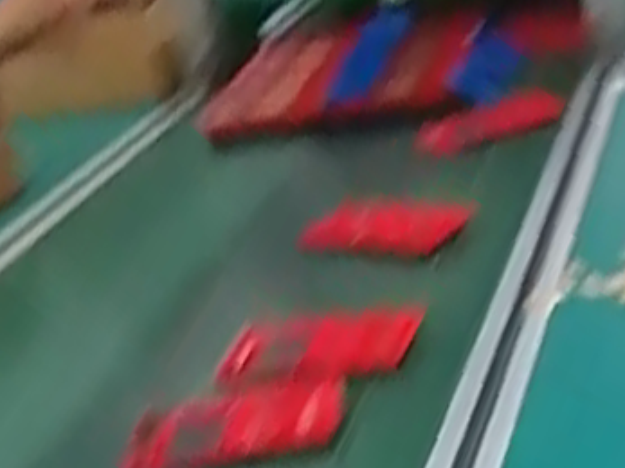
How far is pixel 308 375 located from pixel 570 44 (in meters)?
0.696

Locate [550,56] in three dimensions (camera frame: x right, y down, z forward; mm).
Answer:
(247, -185, 1358)

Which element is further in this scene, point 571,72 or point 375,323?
point 571,72

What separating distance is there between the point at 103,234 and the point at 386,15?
0.446 meters

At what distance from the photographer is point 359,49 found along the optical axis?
1441 mm

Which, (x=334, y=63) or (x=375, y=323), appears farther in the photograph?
(x=334, y=63)

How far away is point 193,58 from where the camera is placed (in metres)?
1.472

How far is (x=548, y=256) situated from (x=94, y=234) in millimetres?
432

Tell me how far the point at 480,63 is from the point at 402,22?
11.6 centimetres

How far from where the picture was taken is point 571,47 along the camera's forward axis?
4.392 ft

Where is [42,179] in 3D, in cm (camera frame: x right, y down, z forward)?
(-23.9, -4.8, 121.5)

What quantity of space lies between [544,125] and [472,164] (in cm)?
6.7

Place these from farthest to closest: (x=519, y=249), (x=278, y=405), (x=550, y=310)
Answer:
(x=519, y=249), (x=550, y=310), (x=278, y=405)

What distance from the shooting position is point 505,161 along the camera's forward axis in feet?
3.434

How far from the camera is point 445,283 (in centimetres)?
96.2

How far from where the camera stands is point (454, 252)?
38.06 inches

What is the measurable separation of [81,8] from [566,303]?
0.949 m

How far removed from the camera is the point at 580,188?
97.3 cm

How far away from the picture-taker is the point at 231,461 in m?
0.729

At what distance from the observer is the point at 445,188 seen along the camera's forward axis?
1063 mm

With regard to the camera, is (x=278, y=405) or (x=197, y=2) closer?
(x=278, y=405)

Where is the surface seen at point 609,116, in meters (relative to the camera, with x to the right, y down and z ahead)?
(0.253, -0.101, 1.107)

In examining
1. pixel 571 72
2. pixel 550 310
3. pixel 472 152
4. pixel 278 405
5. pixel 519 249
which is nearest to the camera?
pixel 278 405
